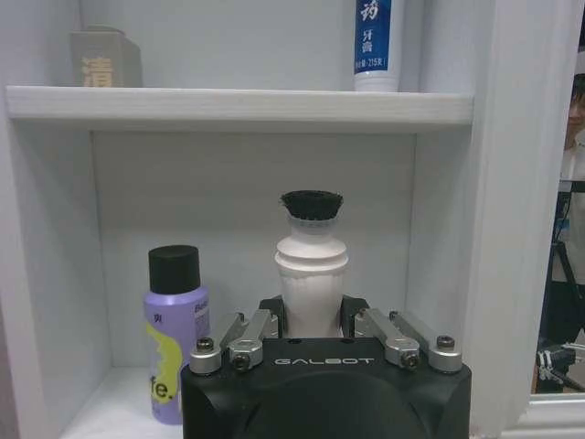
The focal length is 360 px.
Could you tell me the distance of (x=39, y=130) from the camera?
22.1cm

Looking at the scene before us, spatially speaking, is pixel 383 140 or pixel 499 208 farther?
pixel 383 140

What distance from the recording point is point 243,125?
232 mm

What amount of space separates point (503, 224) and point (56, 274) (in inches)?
11.05

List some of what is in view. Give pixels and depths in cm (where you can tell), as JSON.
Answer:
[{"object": "purple bottle", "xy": [175, 334], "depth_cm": 24.1}, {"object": "white bottle", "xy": [311, 275]}]

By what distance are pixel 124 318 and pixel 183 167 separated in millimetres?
143

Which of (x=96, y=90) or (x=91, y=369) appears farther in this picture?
(x=91, y=369)

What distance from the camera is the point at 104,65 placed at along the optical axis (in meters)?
0.225

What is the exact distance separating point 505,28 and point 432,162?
0.329 ft

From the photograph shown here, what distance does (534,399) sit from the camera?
23.4 cm

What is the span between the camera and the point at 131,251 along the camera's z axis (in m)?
0.309

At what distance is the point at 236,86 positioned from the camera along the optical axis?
0.943 ft

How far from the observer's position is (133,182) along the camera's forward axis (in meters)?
0.299

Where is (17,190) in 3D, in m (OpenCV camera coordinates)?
(-0.157, -0.019, 0.202)

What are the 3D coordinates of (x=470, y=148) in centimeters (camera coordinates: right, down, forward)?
(10.2, -4.4, 20.8)

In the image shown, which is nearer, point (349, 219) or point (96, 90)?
point (96, 90)

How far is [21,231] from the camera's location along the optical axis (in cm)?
20.5

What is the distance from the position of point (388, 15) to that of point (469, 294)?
7.70 inches
